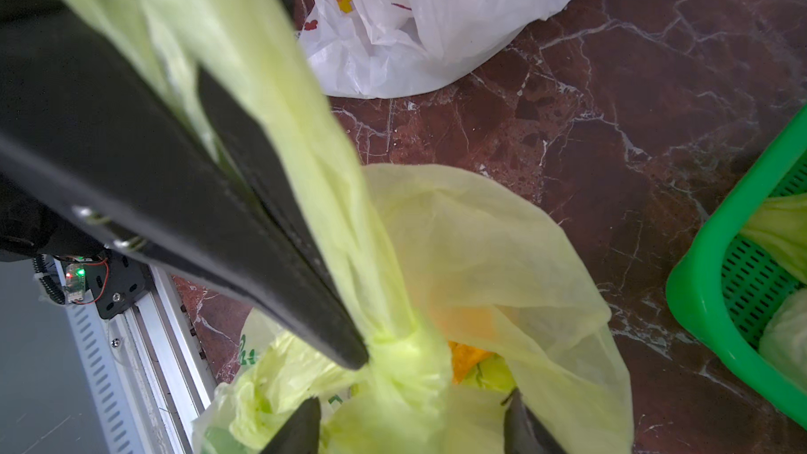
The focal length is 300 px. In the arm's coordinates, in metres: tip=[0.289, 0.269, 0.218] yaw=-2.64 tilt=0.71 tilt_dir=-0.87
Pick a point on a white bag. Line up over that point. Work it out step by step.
White bag: at (397, 32)
Spot straight below the gripper: (447, 347)
Gap right in the image ≈ -0.041 m
Gap up in the image ≈ 0.297 m
Image right, in the arm's axes = (cos(yaw), sin(yaw)) = (cos(-2.64), sin(-2.64)) = (-0.877, -0.481)
Image up, in the arm's axes = (-sin(yaw), cos(yaw)) = (0.481, -0.877)
Move = gap right × image right + gap up × image up = -0.041 × (-0.877, -0.481) + 0.297 × (0.481, -0.877) = (0.179, -0.241) m
Goal = tip + move = (0.289, 0.269) + (0.179, -0.241) = (0.468, 0.028) m
Distance to move = √(0.179² + (-0.241)²) = 0.300 m
Already lined up (within 0.02 m)? 0.300 ≥ 0.02, so no
